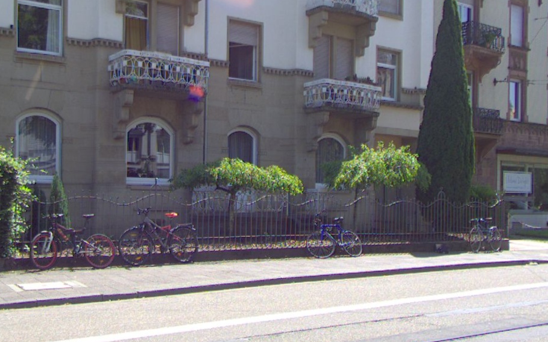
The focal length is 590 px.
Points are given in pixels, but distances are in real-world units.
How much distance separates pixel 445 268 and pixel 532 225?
14.8m

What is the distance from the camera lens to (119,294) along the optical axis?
8457 millimetres

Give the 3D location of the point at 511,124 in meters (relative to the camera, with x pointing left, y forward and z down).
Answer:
(-11.25, 31.65, -2.14)

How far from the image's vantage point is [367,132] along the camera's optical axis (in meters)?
24.8

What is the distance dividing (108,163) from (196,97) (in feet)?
11.1

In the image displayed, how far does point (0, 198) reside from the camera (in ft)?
32.7

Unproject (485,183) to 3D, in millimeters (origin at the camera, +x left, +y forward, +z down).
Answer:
(-7972, 24930, 513)

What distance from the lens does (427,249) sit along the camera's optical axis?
1615cm

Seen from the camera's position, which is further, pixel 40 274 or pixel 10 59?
pixel 10 59

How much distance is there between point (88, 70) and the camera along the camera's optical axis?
56.4 ft

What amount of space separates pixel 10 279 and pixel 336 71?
681 inches

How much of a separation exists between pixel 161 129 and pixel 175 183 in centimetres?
193

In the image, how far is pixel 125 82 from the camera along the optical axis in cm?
1682

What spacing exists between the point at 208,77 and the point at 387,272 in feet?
34.5

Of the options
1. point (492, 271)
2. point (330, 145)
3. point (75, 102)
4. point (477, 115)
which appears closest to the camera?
point (492, 271)

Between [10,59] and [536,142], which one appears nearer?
[10,59]

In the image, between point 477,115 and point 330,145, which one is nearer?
point 330,145

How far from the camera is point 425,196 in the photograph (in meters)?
19.3

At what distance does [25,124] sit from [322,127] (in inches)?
444

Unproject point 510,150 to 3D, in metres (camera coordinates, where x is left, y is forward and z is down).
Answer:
(-11.22, 31.60, -0.90)

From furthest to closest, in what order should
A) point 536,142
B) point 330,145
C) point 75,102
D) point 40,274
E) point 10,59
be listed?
point 536,142, point 330,145, point 75,102, point 10,59, point 40,274

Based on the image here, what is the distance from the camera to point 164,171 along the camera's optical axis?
1886 centimetres

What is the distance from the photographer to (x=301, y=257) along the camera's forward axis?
13107 millimetres
